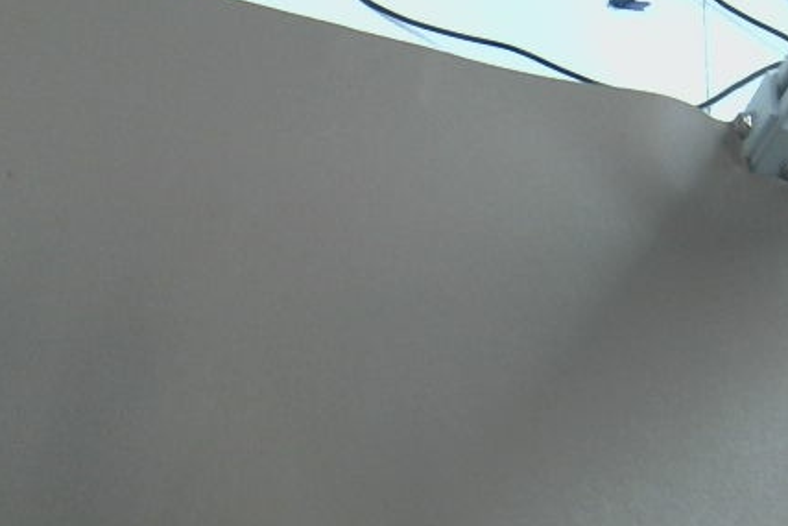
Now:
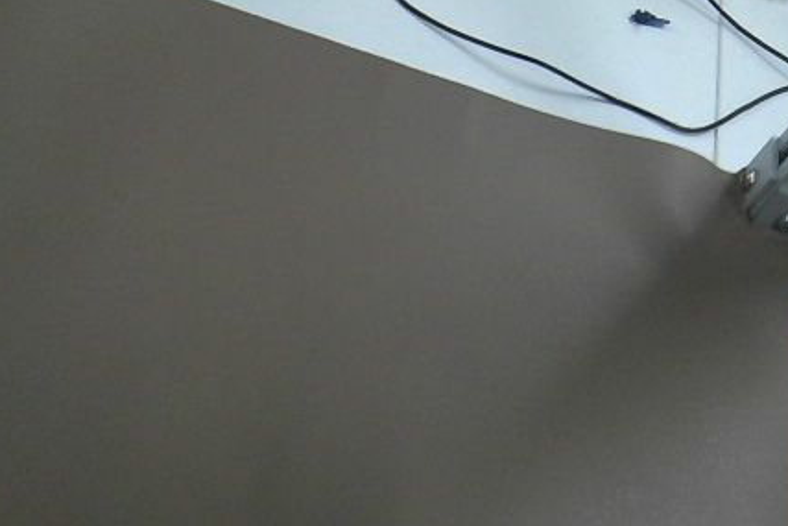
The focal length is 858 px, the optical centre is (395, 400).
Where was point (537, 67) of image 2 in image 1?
[506, 51]
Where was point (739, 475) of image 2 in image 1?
[766, 460]
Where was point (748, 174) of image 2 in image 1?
[744, 118]
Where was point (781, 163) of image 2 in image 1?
[781, 97]
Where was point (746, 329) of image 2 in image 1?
[759, 292]
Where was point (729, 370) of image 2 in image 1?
[744, 338]
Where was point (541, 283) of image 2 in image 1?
[511, 251]
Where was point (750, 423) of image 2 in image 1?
[774, 398]
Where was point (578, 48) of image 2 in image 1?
[552, 34]
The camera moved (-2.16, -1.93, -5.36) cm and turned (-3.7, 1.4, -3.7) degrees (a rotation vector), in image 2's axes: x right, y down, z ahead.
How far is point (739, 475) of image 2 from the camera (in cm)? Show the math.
Same point in image 1: (766, 460)
Lens distortion: small
Corrected for the turn = (766, 460) rotated by (3.7, -1.4, 3.7) degrees = (737, 427)
Parallax in y = 427 − 475 = -48 px
Pixels from centre = 427 − 400 = 27 px
Depth = (focal length × move down − pixels from centre × move ahead) / parallax = (858 × (-1.93) − 27 × (-5.36)) / (-48) = (-1655.94 − (-144.72)) / (-48) = -1511.22 / (-48) = 31.5 cm
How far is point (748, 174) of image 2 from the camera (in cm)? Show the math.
Same point in image 1: (744, 118)
Lens distortion: small
Corrected for the turn = (744, 118) rotated by (3.7, -1.4, 3.7) degrees = (747, 81)
Parallax in y = 81 − 174 = -93 px
Pixels from centre = 81 − 400 = -319 px
Depth = (focal length × move down − pixels from centre × move ahead) / parallax = (858 × (-1.93) − (-319) × (-5.36)) / (-93) = (-1655.94 − 1709.84) / (-93) = -3365.78 / (-93) = 36.2 cm
